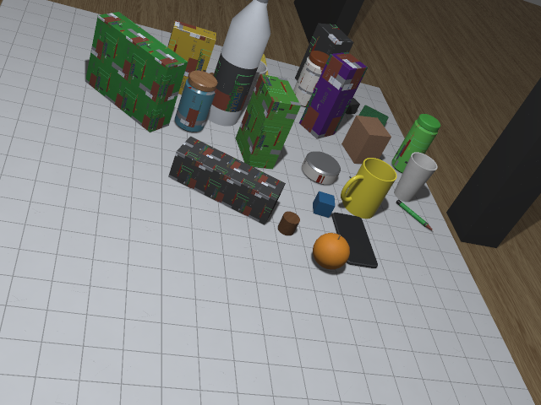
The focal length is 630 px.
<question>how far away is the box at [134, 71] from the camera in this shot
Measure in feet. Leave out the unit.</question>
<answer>4.2</answer>
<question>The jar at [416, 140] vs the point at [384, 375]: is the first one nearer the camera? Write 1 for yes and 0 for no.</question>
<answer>0</answer>
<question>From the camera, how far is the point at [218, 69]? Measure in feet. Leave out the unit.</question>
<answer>4.5</answer>
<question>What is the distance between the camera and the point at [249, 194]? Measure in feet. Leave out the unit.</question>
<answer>3.9</answer>
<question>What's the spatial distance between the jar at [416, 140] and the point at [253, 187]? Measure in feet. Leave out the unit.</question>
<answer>1.7</answer>
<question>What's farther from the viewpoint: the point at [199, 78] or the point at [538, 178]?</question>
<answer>point at [538, 178]</answer>
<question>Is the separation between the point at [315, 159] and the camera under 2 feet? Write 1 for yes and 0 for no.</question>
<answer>0</answer>
